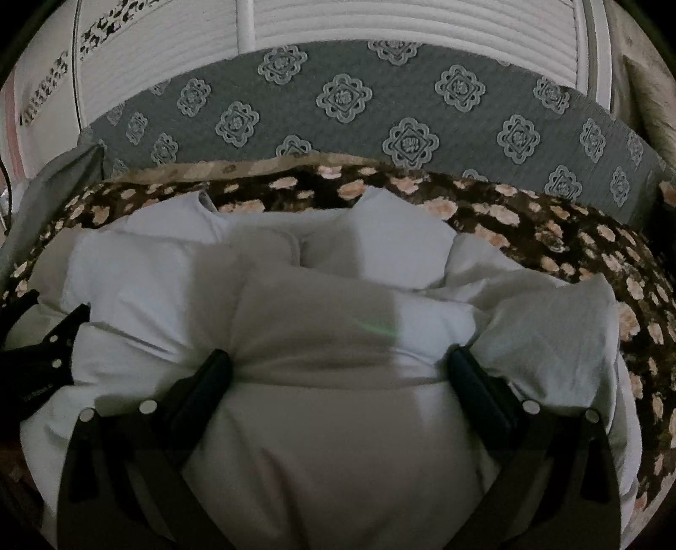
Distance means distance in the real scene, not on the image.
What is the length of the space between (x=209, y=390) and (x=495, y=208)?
32.3cm

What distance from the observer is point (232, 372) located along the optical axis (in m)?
0.10

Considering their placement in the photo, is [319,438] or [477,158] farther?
[477,158]

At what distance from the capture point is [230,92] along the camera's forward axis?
1.085 feet

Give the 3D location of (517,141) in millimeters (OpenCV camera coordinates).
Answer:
(280, -214, 291)

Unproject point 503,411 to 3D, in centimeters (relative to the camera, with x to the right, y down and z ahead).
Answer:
(5.4, 4.3, 6.5)

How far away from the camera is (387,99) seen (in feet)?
1.02

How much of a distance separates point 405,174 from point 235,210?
0.21 m

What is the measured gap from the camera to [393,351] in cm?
9.8

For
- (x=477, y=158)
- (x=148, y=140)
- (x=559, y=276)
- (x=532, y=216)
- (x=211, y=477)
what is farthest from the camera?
(x=148, y=140)

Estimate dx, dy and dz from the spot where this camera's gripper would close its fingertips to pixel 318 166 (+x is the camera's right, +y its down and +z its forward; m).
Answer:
(-0.027, -0.190, 0.200)

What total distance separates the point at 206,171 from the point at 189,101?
0.559ft

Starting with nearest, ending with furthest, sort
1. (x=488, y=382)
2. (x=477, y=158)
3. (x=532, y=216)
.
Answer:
(x=488, y=382) < (x=532, y=216) < (x=477, y=158)

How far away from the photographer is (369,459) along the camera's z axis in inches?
2.79

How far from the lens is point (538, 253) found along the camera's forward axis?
0.21 meters

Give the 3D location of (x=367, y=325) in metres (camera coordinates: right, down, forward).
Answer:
(0.011, 0.018, 0.098)

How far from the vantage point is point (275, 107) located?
0.34m

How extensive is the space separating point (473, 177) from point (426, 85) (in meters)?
0.16

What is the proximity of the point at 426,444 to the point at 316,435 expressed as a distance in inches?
1.52

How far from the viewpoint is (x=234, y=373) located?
0.342 ft

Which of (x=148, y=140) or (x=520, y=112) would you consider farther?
(x=148, y=140)

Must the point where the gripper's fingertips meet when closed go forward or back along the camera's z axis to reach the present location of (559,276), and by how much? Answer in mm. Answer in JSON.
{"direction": "forward", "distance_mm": 55}

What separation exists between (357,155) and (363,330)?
0.33 metres

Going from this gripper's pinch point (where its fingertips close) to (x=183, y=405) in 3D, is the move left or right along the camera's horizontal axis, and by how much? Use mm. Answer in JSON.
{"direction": "left", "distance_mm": 54}

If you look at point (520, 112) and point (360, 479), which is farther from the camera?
point (520, 112)

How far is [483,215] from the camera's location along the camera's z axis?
0.828ft

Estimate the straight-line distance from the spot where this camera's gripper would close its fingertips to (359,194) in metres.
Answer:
0.20
